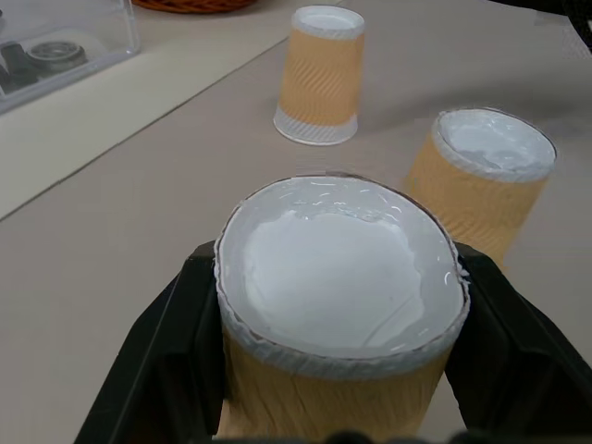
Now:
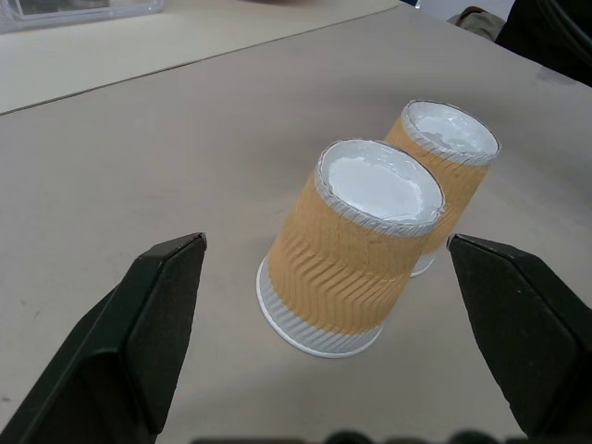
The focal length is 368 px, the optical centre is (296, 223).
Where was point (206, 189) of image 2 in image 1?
hidden
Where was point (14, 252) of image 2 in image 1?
[69, 371]
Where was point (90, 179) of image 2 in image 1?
[122, 264]
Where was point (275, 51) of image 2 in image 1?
[263, 69]
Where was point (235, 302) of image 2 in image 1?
hidden
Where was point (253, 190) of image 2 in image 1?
hidden
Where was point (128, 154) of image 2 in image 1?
[152, 225]
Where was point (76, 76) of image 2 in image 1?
[73, 149]
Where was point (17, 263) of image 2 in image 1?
[75, 383]
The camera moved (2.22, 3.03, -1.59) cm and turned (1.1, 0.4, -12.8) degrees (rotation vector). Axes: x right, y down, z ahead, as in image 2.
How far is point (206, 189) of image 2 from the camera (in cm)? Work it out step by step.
In image 1: hidden, so can't triangulate
Depth by eye ≈ 22.9 cm
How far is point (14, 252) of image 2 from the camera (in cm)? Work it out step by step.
In image 1: (69, 371)
Lens distortion: too large to triangulate
Depth by eye ≈ 17.3 cm
